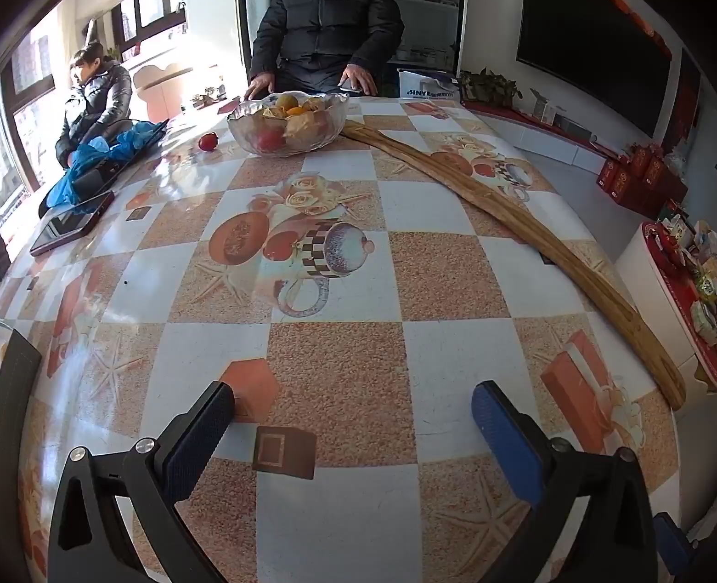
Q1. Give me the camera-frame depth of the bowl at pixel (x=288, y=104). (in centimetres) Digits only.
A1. 24.5

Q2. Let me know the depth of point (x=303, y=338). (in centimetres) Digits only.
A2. 12.7

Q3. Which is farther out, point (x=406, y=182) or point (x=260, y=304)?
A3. point (x=406, y=182)

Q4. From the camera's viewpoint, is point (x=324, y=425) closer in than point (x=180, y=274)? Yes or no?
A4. Yes.

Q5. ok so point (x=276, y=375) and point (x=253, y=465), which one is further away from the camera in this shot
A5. point (x=276, y=375)

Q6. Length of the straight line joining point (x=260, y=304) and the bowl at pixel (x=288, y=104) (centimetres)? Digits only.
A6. 23.2

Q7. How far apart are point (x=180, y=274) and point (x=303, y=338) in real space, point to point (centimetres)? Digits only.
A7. 9.5

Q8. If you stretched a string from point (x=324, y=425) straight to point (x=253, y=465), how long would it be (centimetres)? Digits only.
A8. 3.4

